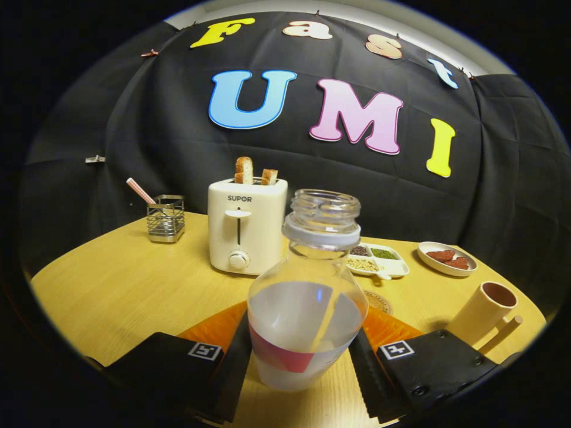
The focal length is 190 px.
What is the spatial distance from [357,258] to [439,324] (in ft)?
0.77

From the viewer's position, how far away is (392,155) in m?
0.62

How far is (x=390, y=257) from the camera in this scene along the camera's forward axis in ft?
1.30

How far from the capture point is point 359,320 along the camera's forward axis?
8.0cm

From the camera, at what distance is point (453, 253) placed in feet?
1.35

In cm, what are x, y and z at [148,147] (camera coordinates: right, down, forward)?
(-53.7, -30.0, 57.4)

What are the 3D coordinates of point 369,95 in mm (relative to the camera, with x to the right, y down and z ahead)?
(307, -533, 566)

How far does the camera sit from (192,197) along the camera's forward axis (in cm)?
63.3

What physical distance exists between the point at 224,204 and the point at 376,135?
2.042ft

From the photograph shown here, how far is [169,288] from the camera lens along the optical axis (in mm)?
238

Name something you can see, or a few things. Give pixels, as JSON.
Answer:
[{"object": "cup", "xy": [482, 310]}]

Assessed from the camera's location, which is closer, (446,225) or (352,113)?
(352,113)

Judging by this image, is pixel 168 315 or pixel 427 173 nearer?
pixel 168 315

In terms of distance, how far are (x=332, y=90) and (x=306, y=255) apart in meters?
0.74

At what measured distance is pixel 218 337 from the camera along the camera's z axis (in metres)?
0.08

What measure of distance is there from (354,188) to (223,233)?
0.52 meters

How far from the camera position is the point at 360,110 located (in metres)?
0.58

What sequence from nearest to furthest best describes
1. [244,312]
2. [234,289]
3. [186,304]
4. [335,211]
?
1. [335,211]
2. [244,312]
3. [186,304]
4. [234,289]
